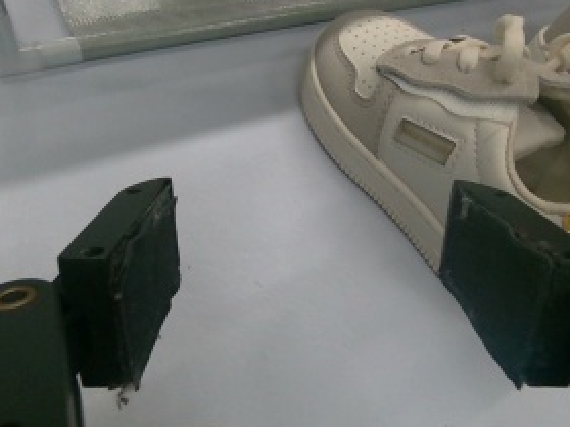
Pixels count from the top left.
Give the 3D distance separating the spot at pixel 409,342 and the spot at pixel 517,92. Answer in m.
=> 0.094 metres
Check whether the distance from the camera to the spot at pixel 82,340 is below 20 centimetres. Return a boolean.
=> true
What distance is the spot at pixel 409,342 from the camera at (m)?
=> 0.164 metres
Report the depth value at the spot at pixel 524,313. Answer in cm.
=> 7.9 centimetres
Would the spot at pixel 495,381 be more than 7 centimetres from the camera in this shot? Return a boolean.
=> true
